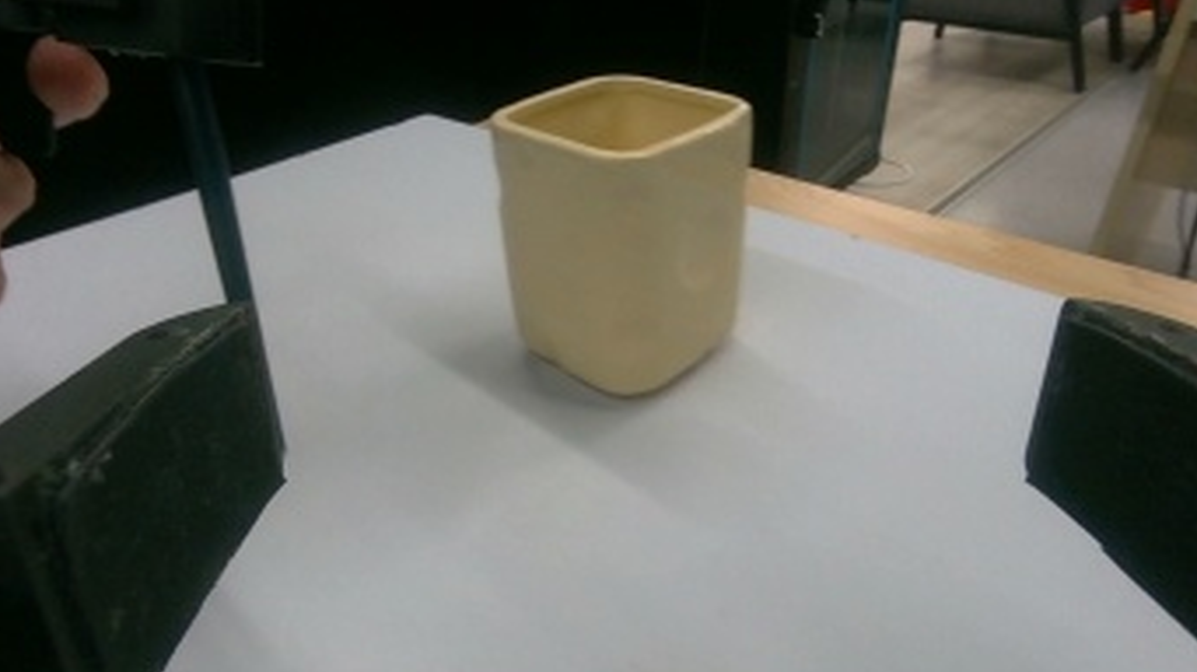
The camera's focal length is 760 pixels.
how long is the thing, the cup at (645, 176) Approximately 0.141 m.
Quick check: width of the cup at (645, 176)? Approximately 0.097 m.
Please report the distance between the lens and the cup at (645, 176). Approximately 0.265 m.
